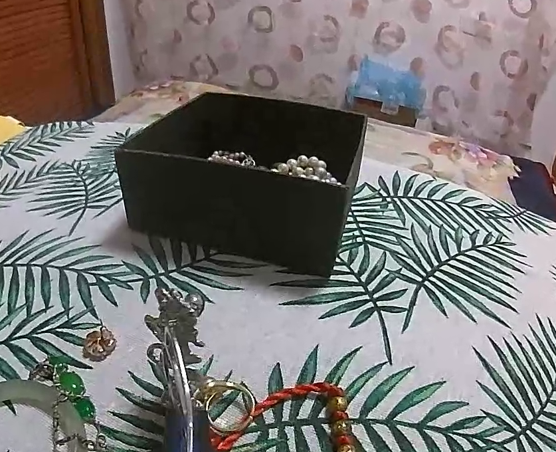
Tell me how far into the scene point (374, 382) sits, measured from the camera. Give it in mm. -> 168
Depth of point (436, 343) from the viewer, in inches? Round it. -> 7
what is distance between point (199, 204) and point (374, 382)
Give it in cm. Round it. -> 13
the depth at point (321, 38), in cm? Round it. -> 194
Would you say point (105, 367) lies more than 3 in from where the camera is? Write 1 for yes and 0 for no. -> 1
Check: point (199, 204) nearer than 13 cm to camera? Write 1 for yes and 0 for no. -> 0
